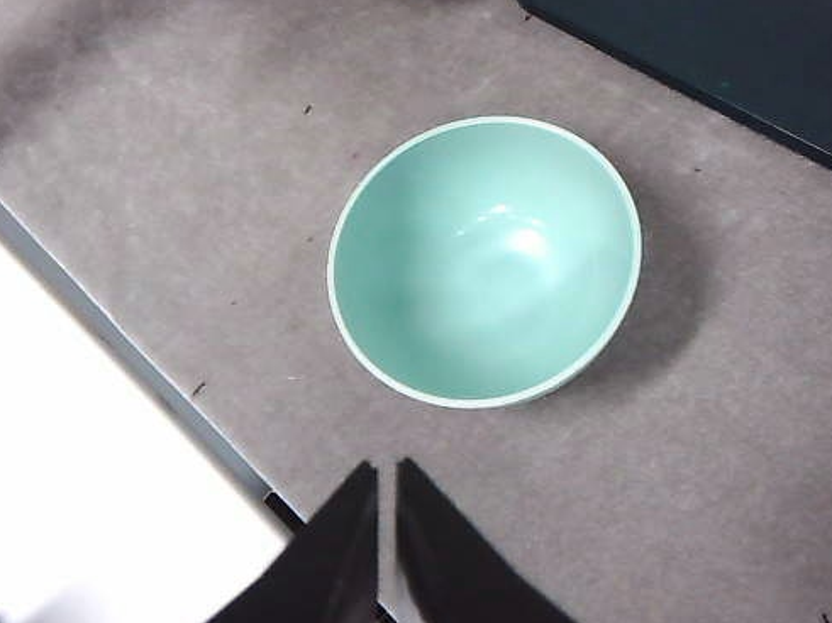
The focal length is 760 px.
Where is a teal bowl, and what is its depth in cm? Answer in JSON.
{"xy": [487, 261], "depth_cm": 33.9}
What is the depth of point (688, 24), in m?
0.351
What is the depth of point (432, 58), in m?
0.393
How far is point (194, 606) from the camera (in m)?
0.335
